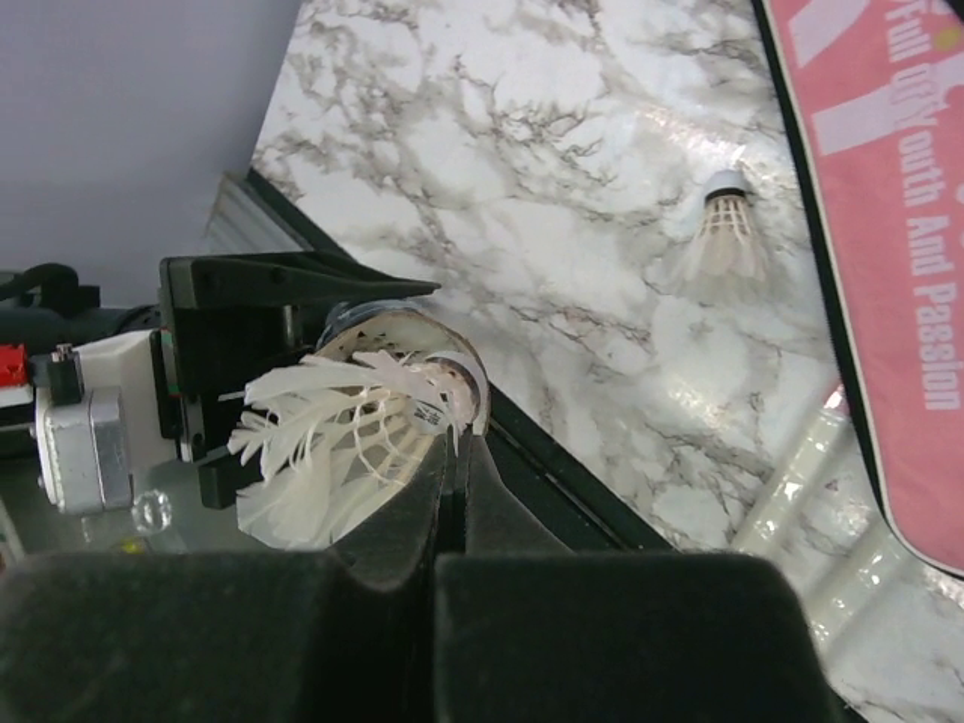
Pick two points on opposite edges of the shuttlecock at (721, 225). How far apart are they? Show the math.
Actual size: about 8.6 cm
Edges: (721, 172), (721, 300)
Apparent size = 300 - 172 = 128 px
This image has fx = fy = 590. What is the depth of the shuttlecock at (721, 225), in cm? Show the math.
Depth = focal length * actual size / apparent size = 590 * 8.6 / 128 = 39.6 cm
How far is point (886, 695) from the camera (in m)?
0.362
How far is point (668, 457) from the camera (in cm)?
43.5
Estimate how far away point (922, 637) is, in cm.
34.9
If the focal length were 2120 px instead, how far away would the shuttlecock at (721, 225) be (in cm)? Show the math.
Depth = focal length * actual size / apparent size = 2120 * 8.6 / 128 = 142.4 cm
